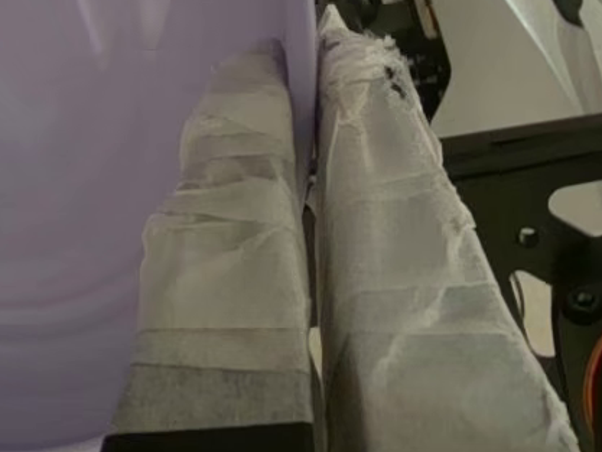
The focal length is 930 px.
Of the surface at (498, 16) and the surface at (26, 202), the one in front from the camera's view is the surface at (26, 202).
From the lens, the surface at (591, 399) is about 0.28 m away.
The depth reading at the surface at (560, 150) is 0.28 m.
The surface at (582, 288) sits 0.28 m from the camera.
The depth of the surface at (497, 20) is 0.94 m.
